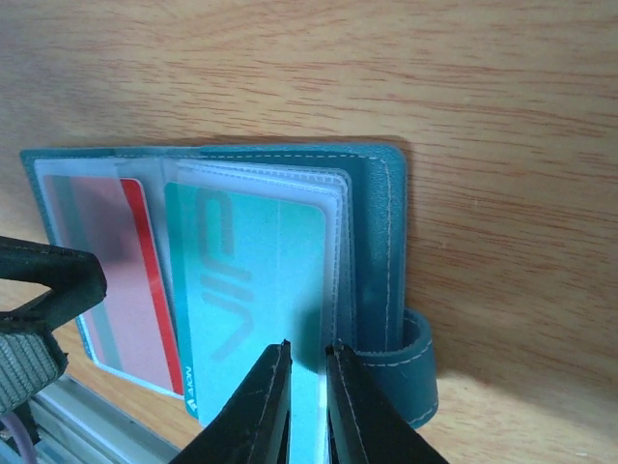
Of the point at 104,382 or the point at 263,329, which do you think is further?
the point at 104,382

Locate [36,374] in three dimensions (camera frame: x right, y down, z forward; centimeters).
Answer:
(-6.1, 3.3, 8.5)

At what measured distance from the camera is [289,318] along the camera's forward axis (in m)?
0.099

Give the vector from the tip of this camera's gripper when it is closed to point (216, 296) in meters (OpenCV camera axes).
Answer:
(-0.027, -0.014, 0.017)

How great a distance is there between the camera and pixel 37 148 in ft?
0.522

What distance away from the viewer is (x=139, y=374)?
0.156 m

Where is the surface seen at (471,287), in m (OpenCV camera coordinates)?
(0.038, 0.013, 0.087)

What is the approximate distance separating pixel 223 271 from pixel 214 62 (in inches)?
2.24

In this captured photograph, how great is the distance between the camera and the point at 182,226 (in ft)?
0.367

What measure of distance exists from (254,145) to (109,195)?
5.7 centimetres

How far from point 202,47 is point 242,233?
5.1 cm

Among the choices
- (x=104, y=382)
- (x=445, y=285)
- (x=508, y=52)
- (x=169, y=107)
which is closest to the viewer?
(x=508, y=52)

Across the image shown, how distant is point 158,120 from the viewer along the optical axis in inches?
4.67

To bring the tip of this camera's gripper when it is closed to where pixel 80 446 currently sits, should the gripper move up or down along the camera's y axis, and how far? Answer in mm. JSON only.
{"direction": "down", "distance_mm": 112}

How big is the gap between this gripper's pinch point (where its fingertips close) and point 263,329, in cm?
1.7

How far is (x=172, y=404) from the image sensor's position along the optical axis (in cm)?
17.4

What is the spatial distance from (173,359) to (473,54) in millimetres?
133

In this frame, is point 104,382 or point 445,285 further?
point 104,382

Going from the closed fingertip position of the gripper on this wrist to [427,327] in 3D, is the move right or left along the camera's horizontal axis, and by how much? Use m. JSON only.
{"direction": "right", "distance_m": 0.029}

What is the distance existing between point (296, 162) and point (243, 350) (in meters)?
0.057

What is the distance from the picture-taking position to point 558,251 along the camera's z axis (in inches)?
2.98

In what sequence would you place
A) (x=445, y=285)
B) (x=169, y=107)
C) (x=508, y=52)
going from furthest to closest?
(x=169, y=107)
(x=445, y=285)
(x=508, y=52)

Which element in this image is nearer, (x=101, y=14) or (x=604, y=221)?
(x=604, y=221)

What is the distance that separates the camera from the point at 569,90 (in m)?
0.066

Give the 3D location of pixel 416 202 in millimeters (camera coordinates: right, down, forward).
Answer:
(25, -6, 87)

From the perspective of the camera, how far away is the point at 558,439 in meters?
0.089
